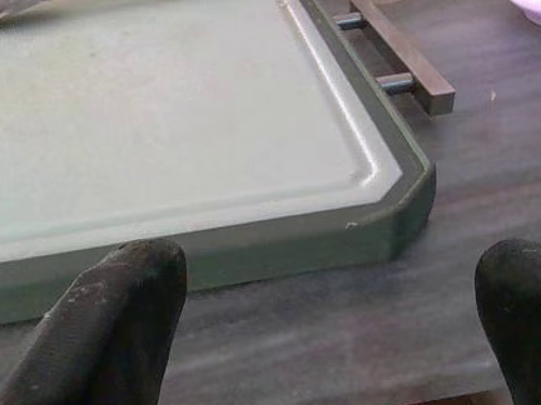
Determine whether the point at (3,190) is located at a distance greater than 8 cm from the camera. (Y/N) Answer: Y
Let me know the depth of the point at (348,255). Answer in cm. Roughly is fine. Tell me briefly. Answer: The point at (348,255) has a depth from the camera of 15 cm.
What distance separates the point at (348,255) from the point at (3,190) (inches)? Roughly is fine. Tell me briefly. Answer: Between the point at (348,255) and the point at (3,190), the distance is 5 in.
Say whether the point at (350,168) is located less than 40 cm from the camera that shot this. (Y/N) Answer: Y
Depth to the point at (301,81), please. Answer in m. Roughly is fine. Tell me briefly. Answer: The point at (301,81) is at a depth of 0.22 m.
